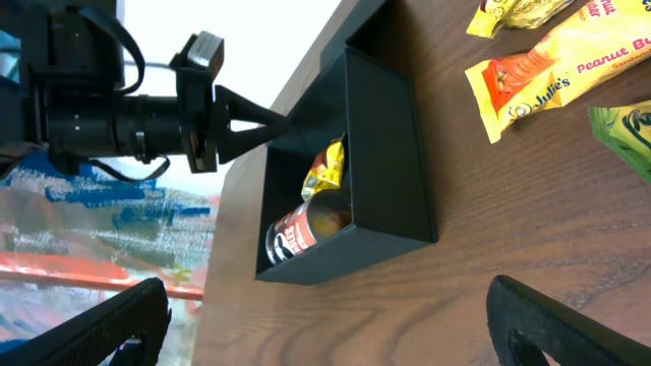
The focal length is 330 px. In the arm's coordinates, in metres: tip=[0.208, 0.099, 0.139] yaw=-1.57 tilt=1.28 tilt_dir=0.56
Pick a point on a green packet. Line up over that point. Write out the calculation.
Green packet: pixel (620, 122)
Going straight down, the gripper lands at: (595, 330)
Error right in the picture ≈ 0.053 m
Error up in the picture ≈ 0.080 m
Picture right, in the arm's axes = (cos(yaw), sin(yaw)) = (cos(-1.57), sin(-1.57)) = (0.001, -1.000)
Picture up, in the arm's axes = (-sin(yaw), cos(yaw)) = (1.000, 0.001)
Move = error right × picture right + error up × picture up = 0.053 × (0.001, -1.000) + 0.080 × (1.000, 0.001) = (0.080, -0.053) m
Target = tip + move = (0.208, 0.099) + (0.080, -0.053) = (0.288, 0.046) m
Length of the move = √(0.080² + (-0.053)²) = 0.096 m
Lined up before moving (within 0.02 m)? 0.096 ≥ 0.02, so no
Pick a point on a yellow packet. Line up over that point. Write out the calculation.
Yellow packet: pixel (527, 82)
Going straight down, the gripper lands at: (595, 330)
Error right in the picture ≈ 0.024 m, ignoring height (the point only appears left of the landing spot because of the viewpoint)
Error up in the picture ≈ 0.134 m
Picture right, in the arm's axes = (cos(yaw), sin(yaw)) = (cos(-1.57), sin(-1.57)) = (0.001, -1.000)
Picture up, in the arm's axes = (-sin(yaw), cos(yaw)) = (1.000, 0.001)
Move = error right × picture right + error up × picture up = 0.024 × (0.001, -1.000) + 0.134 × (1.000, 0.001) = (0.134, -0.024) m
Target = tip + move = (0.208, 0.099) + (0.134, -0.024) = (0.342, 0.075) m
Length of the move = √(0.134² + (-0.024)²) = 0.136 m
Lined up before moving (within 0.02 m)? 0.136 ≥ 0.02, so no
